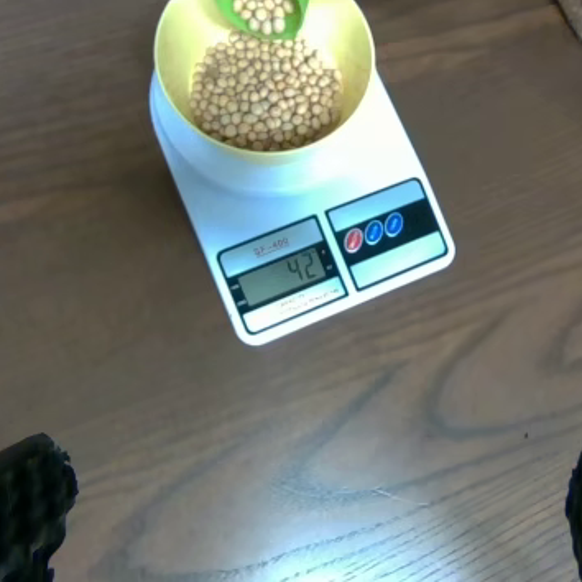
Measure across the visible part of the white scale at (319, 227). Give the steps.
Real size ≈ 15.0 cm
Edges: (189, 217), (404, 131)
Size in the image = √((404 − 189)² + (217 − 131)²) = 232 px
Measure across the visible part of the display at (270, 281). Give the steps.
Real size ≈ 5.0 cm
Edges: (244, 292), (319, 262)
Size in the image = √((319 − 244)² + (292 − 262)²) = 81 px
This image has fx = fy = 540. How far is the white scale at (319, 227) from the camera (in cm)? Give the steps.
Distance from the camera = focal length × real size ÷ size in the image = 540 × 15.0 ÷ 232 = 34.9 cm
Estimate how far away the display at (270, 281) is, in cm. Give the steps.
Distance from the camera = focal length × real size ÷ size in the image = 540 × 5.0 ÷ 81 = 33.3 cm
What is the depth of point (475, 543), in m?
0.331
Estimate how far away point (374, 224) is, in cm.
34.1
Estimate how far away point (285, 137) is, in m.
0.313
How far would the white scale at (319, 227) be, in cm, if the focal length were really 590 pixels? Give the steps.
Distance from the camera = focal length × real size ÷ size in the image = 590 × 15.0 ÷ 232 = 38.1 cm
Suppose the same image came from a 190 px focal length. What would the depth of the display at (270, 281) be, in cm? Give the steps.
Distance from the camera = focal length × real size ÷ size in the image = 190 × 5.0 ÷ 81 = 11.7 cm
